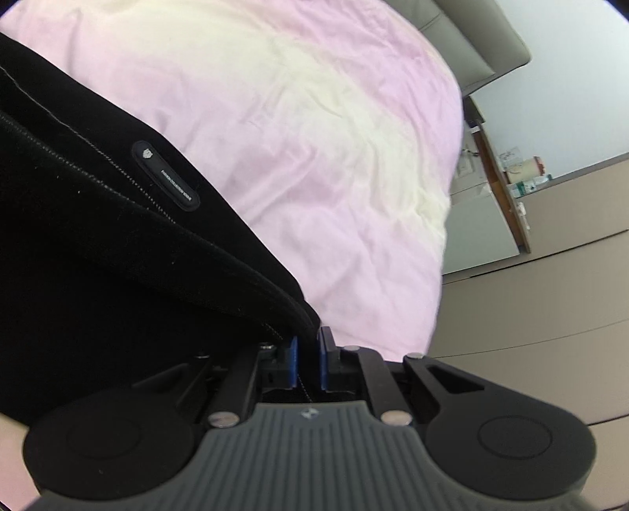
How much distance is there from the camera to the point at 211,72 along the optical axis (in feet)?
0.81

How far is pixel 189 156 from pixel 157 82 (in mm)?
94

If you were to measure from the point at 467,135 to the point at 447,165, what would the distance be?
66.5 centimetres

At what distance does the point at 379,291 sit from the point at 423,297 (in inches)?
3.72

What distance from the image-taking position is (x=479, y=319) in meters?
1.14

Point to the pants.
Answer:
[118,256]

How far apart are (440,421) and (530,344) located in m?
1.23

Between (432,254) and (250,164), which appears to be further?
(432,254)

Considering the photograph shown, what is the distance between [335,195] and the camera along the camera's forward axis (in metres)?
0.34

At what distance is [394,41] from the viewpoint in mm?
464

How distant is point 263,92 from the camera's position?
11.11 inches

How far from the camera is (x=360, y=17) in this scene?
1.332 feet

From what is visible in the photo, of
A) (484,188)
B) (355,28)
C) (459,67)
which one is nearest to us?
(355,28)

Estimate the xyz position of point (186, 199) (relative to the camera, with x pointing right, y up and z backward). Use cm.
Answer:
(-9.5, 5.0, -20.5)

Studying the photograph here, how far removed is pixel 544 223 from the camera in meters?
1.05

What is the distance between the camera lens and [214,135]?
238 mm

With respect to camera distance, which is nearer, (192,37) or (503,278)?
(192,37)

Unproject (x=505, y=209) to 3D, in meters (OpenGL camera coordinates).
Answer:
(0.705, 0.205, -0.891)
